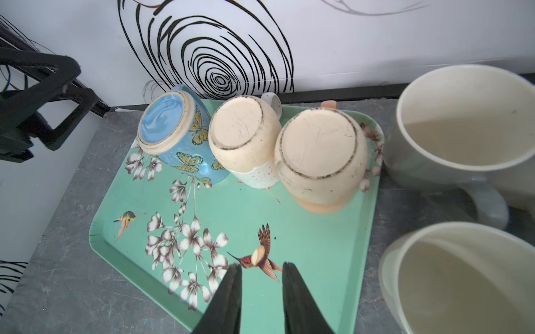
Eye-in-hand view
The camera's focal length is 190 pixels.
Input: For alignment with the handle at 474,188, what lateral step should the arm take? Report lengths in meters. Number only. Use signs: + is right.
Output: 0.144
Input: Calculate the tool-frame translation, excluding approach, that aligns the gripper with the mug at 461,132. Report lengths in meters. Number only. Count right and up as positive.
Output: 0.172, 0.040
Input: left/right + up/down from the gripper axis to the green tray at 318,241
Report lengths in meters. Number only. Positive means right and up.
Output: 0.066, -0.087
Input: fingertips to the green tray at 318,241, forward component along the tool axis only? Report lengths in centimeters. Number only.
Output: 10.1
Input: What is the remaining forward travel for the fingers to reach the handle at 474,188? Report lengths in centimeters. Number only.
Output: 4.6
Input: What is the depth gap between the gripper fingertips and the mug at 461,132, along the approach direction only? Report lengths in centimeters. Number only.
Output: 9.6
